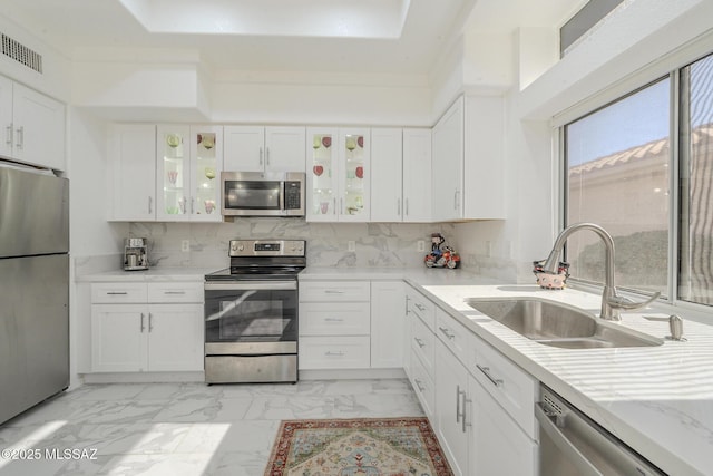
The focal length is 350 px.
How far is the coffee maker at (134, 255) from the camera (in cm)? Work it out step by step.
Edge pixels: (135, 237), (135, 270)
Actual size ≈ 28.4 cm
Apparent size = 270 − 237 = 33 px
Distance from the camera = focal length × actual size / apparent size = 350 × 28.4 / 33 = 301.2 cm
